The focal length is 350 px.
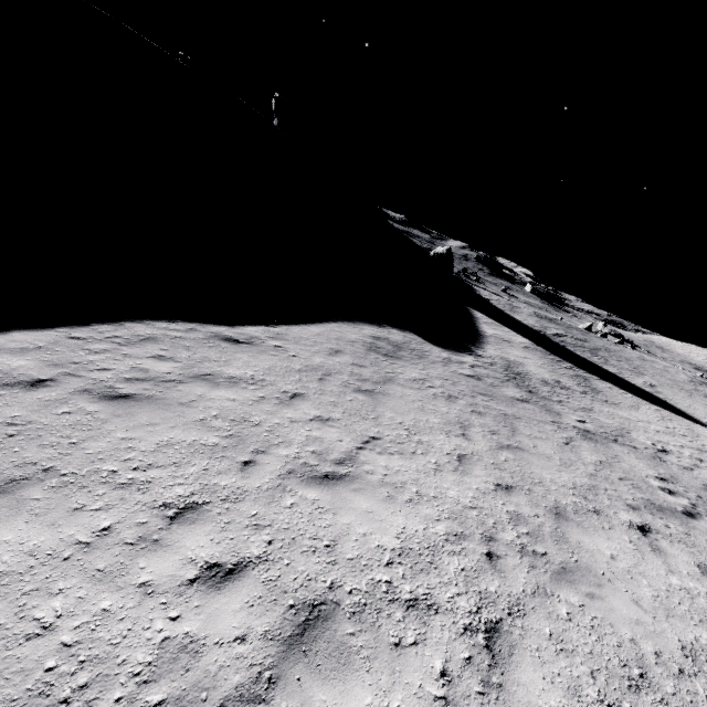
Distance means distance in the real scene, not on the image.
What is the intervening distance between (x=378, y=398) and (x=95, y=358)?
266 inches

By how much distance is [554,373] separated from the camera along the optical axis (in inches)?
910

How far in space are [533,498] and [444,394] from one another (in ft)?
15.6

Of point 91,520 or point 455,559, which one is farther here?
point 455,559

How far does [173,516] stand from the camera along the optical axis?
466 centimetres

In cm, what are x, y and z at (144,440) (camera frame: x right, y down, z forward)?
(-347, 144, 585)

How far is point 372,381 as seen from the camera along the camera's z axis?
10.9 meters

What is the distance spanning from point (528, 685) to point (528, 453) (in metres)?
6.57

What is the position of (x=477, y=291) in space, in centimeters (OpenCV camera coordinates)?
(1584, -796, 4506)

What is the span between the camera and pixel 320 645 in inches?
145

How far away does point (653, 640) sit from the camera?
493 cm

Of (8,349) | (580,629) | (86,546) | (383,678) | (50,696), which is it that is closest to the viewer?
(50,696)

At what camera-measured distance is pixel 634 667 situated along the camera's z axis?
175 inches

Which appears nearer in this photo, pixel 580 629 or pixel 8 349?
pixel 580 629

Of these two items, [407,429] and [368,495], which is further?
[407,429]

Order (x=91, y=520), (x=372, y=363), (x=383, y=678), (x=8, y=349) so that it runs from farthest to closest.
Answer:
(x=372, y=363) > (x=8, y=349) > (x=91, y=520) > (x=383, y=678)

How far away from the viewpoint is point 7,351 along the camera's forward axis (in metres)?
6.97

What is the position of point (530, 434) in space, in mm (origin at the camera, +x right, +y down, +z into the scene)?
(5615, 2571, 11195)

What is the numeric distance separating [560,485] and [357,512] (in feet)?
18.8

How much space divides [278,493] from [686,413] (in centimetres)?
2903

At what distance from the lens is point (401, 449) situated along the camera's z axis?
781 cm

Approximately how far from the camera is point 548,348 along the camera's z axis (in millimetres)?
29906

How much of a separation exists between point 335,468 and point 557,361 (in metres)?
25.8
